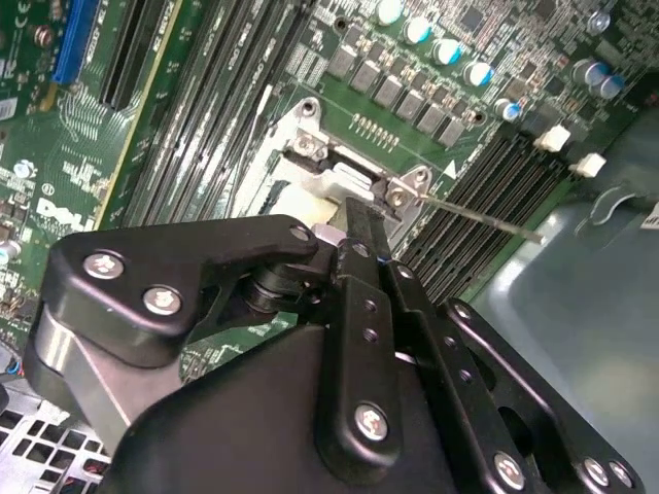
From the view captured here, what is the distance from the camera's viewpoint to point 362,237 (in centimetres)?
14.3

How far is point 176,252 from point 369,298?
0.144 ft

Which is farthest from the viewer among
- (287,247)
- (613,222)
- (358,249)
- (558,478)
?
(613,222)

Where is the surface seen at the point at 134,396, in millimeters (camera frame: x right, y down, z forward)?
(-31, 24, 64)

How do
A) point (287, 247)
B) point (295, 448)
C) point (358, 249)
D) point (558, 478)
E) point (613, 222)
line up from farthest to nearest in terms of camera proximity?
point (613, 222)
point (358, 249)
point (287, 247)
point (558, 478)
point (295, 448)

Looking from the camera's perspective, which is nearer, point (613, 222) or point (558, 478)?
point (558, 478)

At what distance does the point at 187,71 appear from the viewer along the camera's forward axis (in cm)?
15.7

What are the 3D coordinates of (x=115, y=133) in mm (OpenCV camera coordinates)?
(-89, -47, 170)

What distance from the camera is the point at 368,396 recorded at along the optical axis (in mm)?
67

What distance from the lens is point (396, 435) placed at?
0.06m

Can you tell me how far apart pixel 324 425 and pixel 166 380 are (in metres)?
0.03

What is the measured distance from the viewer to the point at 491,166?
0.583 ft

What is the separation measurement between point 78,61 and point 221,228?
0.11 meters

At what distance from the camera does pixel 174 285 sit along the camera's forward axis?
0.07 m

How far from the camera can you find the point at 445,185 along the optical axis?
18.4 cm

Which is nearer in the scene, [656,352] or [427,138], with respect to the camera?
[656,352]

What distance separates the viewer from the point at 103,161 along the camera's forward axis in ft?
0.58

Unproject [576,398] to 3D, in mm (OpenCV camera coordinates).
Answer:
(89, 55, 145)

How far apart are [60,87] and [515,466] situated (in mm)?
194

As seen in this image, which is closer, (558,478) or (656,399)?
(558,478)

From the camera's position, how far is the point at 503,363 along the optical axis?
0.10 meters

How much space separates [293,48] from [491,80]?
3.15 inches
